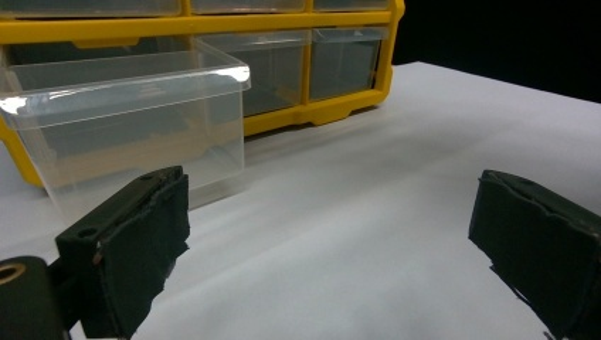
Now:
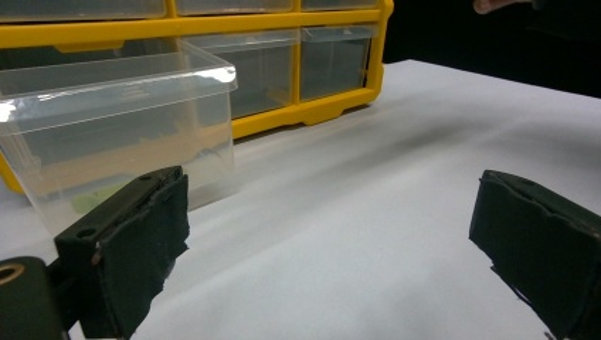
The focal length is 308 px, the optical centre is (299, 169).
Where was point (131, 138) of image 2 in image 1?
[144, 134]
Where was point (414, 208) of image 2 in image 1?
[420, 211]
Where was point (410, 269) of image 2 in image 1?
[415, 271]
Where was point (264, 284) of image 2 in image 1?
[270, 280]
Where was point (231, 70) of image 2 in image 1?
[246, 69]
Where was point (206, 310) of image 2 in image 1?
[213, 305]
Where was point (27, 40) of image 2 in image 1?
[47, 36]
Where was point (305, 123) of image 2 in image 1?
[313, 123]
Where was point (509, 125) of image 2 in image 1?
[518, 130]
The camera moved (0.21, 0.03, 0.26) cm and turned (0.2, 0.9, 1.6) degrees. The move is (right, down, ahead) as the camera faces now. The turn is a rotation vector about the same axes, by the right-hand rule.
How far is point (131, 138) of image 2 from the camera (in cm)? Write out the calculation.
In image 1: (144, 134)
Lens distortion: small
Without the rotation = (144, 134) rotated by (-0.2, -0.9, -1.6) degrees = (137, 139)
Shift in x = 137 - 131 = 6 px, too small to triangulate
Estimated depth: about 17.1 cm
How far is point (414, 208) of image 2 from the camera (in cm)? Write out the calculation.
In image 1: (420, 211)
Lens distortion: small
Without the rotation = (420, 211) rotated by (-0.2, -0.9, -1.6) degrees = (416, 209)
Shift in x = 416 - 414 = 2 px, too small to triangulate
Estimated depth: about 23.1 cm
